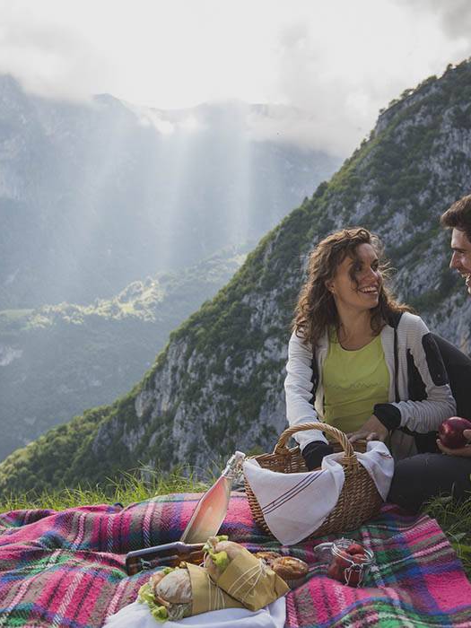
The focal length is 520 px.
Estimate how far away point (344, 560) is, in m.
2.57
